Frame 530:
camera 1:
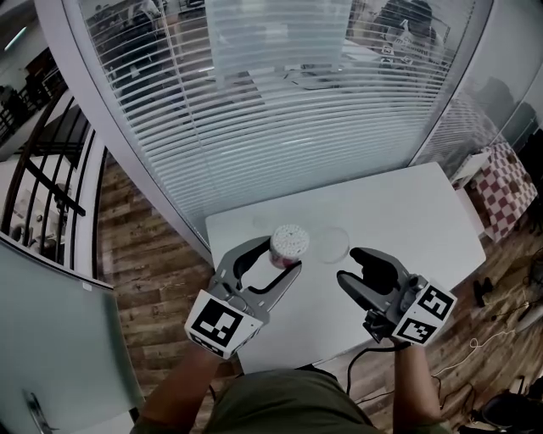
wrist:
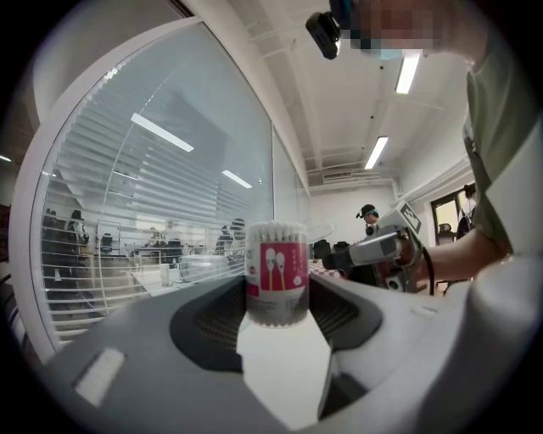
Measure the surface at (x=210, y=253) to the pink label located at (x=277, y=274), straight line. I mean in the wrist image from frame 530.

roughly 43.4cm

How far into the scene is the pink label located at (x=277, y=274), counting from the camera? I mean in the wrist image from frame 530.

Close to 7.7cm.

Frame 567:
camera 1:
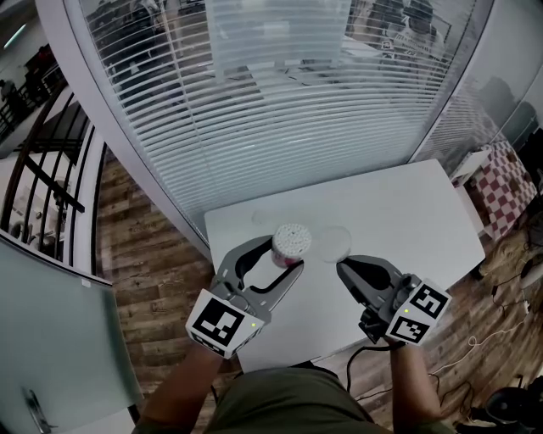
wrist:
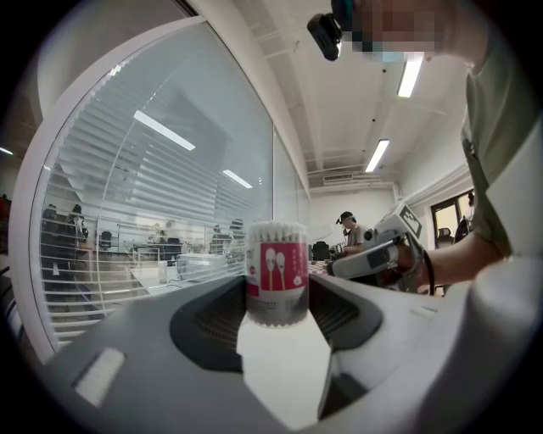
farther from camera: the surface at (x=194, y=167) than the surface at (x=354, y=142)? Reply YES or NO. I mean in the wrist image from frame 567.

NO

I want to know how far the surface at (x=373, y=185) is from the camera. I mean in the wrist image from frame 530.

352.7cm, roughly.

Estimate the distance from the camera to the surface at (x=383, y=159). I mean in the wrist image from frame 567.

It's roughly 249.1cm from the lens.

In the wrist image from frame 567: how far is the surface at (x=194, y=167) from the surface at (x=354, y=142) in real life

Approximately 353.3cm.

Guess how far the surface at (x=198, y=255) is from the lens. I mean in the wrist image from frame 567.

Maybe 39.3cm.

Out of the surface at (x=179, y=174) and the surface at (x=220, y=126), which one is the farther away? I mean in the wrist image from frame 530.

I think the surface at (x=220, y=126).

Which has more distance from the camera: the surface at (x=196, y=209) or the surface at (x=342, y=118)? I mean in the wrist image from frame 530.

I think the surface at (x=342, y=118).

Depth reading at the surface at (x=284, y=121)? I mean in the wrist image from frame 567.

Approximately 156.4cm.

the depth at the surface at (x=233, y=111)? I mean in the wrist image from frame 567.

It's roughly 58.6cm from the lens.

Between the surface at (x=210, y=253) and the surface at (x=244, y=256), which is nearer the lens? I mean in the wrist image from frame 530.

The closer one is the surface at (x=210, y=253).

